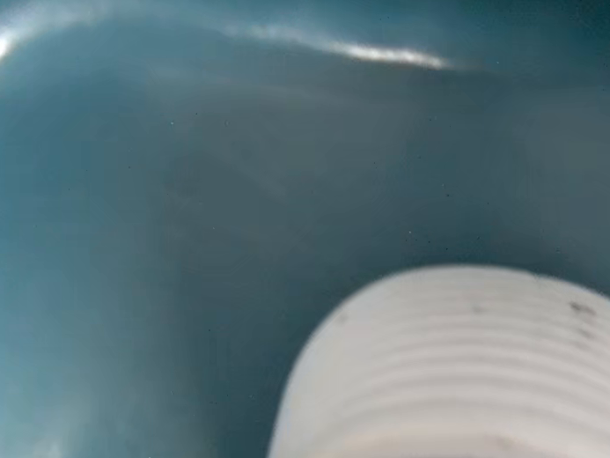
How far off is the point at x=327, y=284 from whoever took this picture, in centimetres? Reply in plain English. I'd estimate 8.8 cm.
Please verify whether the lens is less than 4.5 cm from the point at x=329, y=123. no
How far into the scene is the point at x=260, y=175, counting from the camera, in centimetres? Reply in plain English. Estimated at 8.8 cm.
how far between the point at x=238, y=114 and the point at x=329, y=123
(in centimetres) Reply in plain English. Best guess: 1.2 cm.
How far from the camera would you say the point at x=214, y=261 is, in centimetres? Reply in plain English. It's about 9.2 cm away.
